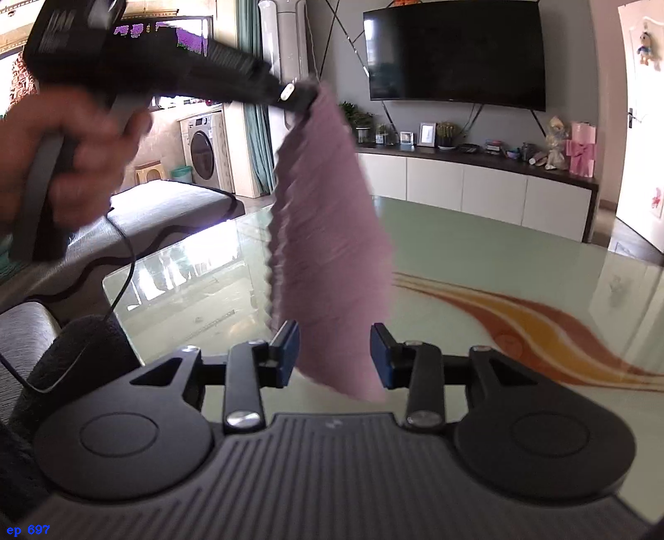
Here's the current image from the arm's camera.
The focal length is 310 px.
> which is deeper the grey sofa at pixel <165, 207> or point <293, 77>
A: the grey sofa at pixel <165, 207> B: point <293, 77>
B: point <293, 77>
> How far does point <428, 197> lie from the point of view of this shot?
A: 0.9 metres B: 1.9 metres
B: 1.9 metres
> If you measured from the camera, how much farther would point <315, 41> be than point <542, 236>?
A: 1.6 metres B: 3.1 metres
A: 1.6 metres
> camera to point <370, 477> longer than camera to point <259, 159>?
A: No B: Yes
A: No
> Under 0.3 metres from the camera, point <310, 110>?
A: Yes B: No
A: Yes
